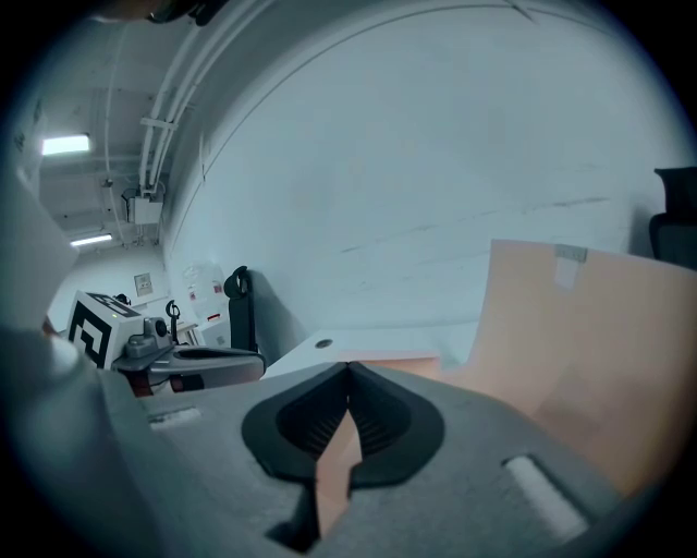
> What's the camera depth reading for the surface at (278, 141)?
631 millimetres.
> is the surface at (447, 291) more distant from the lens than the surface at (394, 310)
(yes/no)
No.
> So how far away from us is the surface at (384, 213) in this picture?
502 millimetres.
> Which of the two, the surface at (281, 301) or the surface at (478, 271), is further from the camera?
The surface at (281, 301).
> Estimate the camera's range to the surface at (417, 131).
394 millimetres.
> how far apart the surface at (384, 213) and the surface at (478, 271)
338 millimetres.
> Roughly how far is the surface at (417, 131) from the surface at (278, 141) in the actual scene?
648 millimetres.
